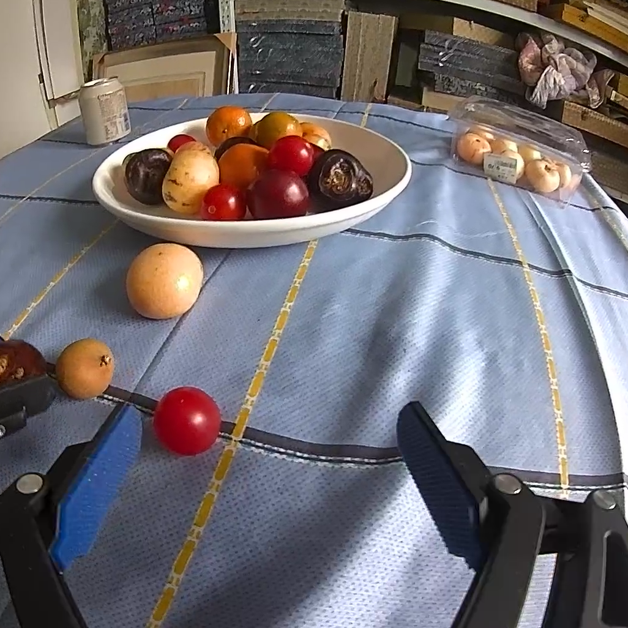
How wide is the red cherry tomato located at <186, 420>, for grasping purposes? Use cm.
3
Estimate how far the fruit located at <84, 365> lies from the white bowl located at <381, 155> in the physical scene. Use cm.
29
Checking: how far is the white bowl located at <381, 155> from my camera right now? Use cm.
30
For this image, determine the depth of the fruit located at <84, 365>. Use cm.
15
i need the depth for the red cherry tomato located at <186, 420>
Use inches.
5
